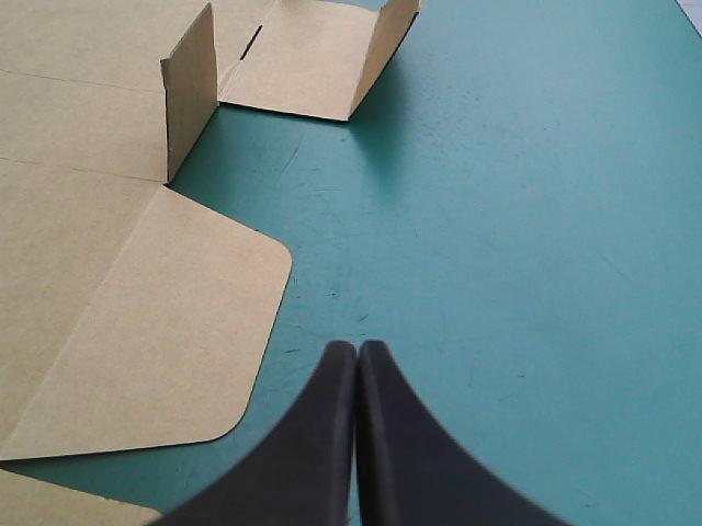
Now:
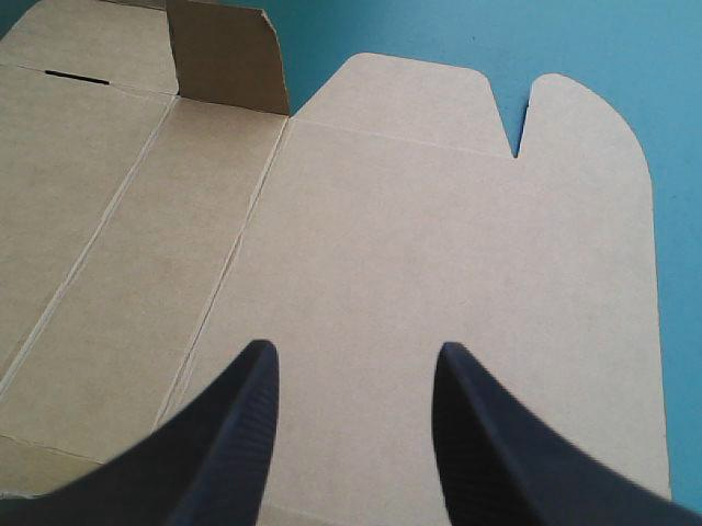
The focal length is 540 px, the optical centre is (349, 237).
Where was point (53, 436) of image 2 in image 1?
out of view
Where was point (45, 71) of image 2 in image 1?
out of view
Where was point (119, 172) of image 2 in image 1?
out of view
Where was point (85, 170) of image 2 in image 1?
out of view
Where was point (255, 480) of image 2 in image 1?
on the gripper
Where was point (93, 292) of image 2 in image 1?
out of view
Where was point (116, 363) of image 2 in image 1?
out of view
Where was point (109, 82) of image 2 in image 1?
out of view
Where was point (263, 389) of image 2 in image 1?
on the gripper
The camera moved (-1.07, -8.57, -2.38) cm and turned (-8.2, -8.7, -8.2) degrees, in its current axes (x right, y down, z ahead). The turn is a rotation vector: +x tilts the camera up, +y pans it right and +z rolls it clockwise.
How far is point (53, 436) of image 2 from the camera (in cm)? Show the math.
Match in image 1: out of view, so can't triangulate
Depth ≈ 30.7 cm
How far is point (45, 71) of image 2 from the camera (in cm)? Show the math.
Match in image 1: out of view, so can't triangulate
Depth ≈ 46.6 cm
